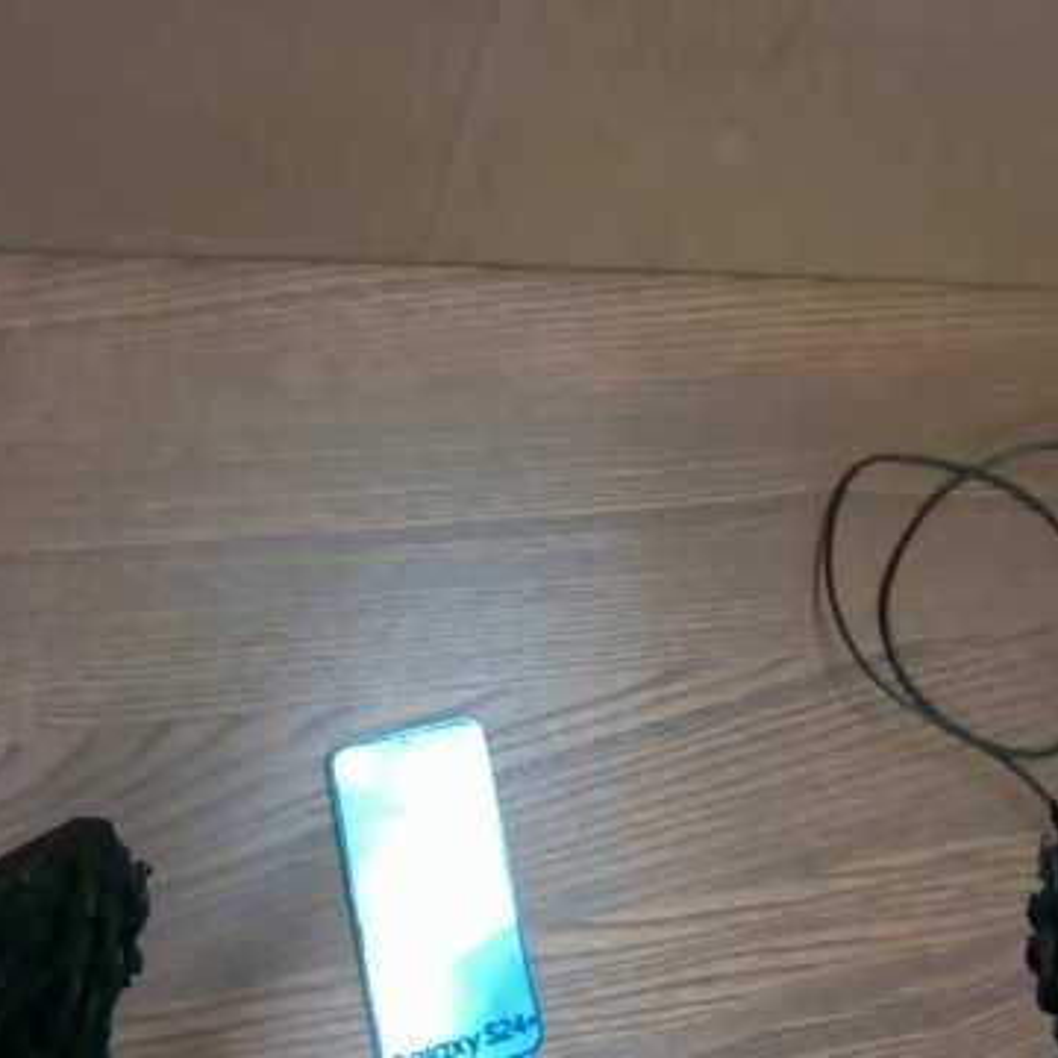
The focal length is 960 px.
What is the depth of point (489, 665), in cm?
50.5
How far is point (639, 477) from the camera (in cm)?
56.9
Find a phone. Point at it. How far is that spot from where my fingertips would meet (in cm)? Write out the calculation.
Where the fingertips would meet: at (586, 868), depth: about 9.5 cm
Phone: at (454, 1000), depth: about 44.0 cm
Forward = object depth - fingertip depth = 44.0 - 9.5 = 34.5 cm
Right of the fingertips: about -6.5 cm
Down from the fingertips: about 18.4 cm
Total distance = sqrt(forward^2 + right^2 + down^2) = sqrt(34.5^2 + (-6.5)^2 + 18.4^2) = 39.6 cm
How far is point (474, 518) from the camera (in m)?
0.529
